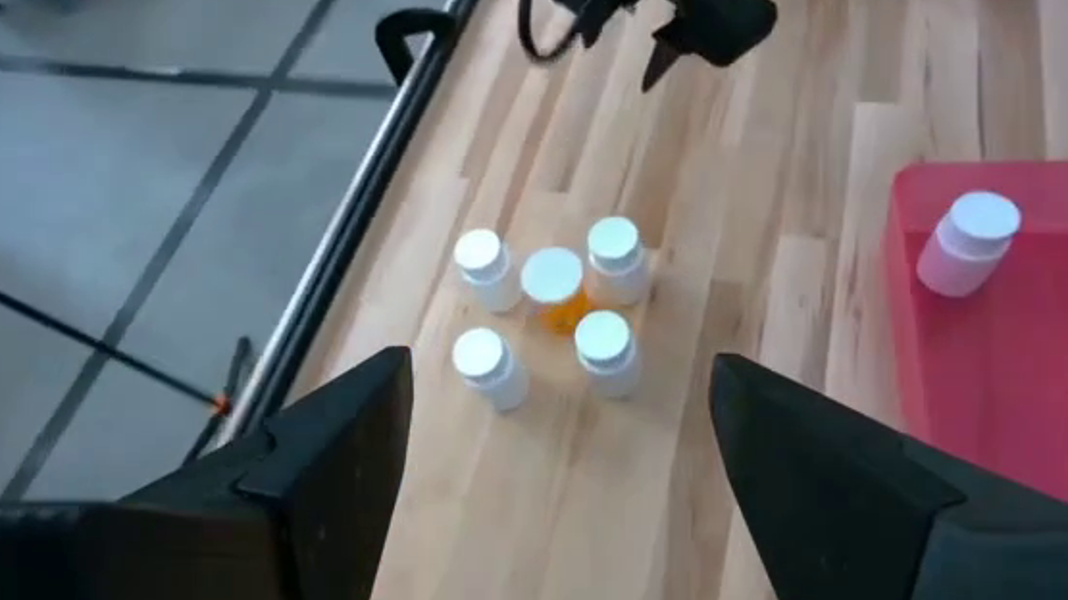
<question>Would a leftward swipe starting at the pale pill bottle at (978, 225), as seen by the camera, head toward the white cap at (551, 277)?</question>
<answer>yes</answer>
<question>Imagine a barrier running down the left edge of the frame. Which would be nearer to it sideways, the pale pill bottle at (978, 225) or the white cap at (551, 277)?</question>
<answer>the white cap</answer>
